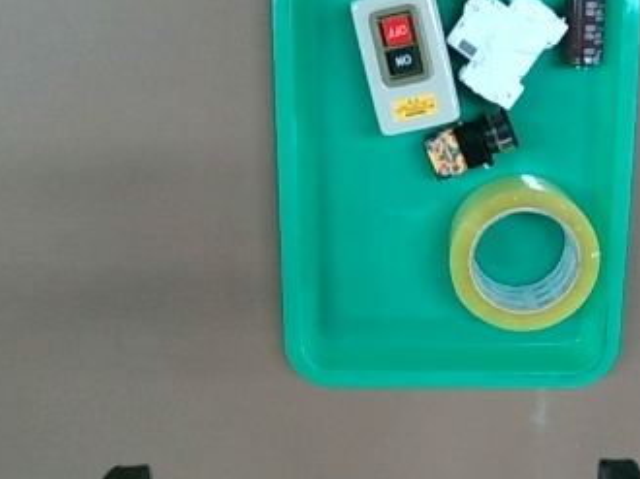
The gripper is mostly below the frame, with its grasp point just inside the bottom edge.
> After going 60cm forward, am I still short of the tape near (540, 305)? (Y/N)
N.
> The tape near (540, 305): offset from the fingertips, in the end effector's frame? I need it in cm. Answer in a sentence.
Move 9.6cm to the right, 6.0cm down and 40.7cm forward.
